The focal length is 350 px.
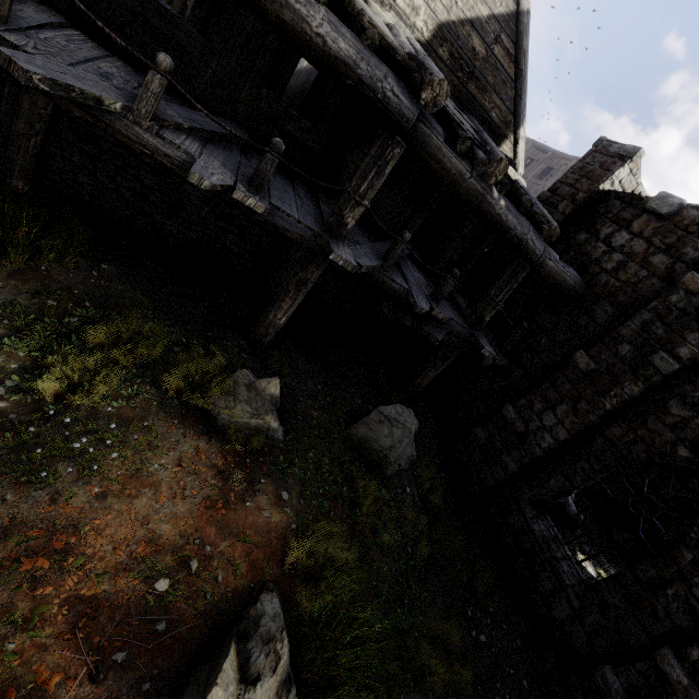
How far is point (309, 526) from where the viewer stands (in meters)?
4.70

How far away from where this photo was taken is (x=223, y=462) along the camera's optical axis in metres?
4.59

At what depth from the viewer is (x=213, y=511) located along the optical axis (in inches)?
160

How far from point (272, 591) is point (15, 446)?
9.88 ft

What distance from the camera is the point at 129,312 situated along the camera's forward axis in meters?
5.79

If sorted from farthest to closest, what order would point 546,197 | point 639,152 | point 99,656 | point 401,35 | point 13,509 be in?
point 546,197 > point 639,152 > point 401,35 > point 13,509 > point 99,656

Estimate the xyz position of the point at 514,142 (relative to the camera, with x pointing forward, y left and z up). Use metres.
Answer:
(8.10, -3.84, 4.80)

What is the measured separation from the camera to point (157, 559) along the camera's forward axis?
3.38 metres

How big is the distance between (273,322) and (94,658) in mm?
4878

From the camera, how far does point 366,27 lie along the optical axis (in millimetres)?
4570

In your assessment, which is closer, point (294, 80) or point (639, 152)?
point (639, 152)

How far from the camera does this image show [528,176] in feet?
77.3

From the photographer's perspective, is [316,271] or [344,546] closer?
[344,546]

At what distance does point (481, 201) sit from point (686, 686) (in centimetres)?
811

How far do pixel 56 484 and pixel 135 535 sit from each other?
2.97 feet

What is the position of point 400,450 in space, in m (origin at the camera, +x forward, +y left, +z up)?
(6.88, -1.00, -1.99)

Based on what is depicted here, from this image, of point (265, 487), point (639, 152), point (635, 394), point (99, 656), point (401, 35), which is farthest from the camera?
point (639, 152)

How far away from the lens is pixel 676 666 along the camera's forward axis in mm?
5227

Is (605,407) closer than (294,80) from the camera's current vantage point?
Yes

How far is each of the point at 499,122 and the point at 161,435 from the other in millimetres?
9039

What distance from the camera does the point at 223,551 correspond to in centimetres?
384

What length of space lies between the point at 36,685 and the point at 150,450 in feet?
6.68

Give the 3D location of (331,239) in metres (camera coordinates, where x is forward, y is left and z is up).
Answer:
(5.74, 0.30, 1.80)
